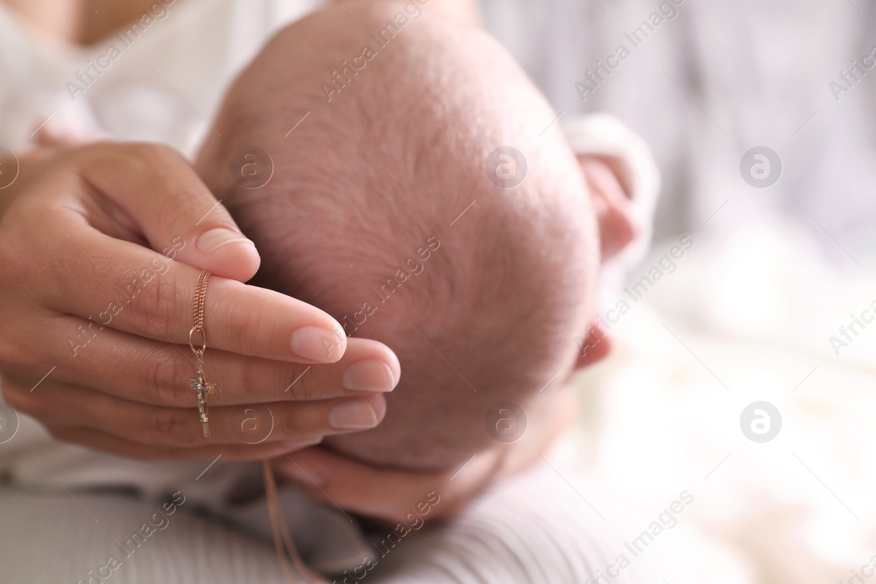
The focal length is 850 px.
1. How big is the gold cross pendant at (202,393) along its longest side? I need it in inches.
Tip to tip, the gold cross pendant at (202,393) measures about 0.8 inches.
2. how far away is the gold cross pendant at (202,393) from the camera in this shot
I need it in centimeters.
The estimated depth of the gold cross pendant at (202,393) from the camera is 20.5 centimeters.
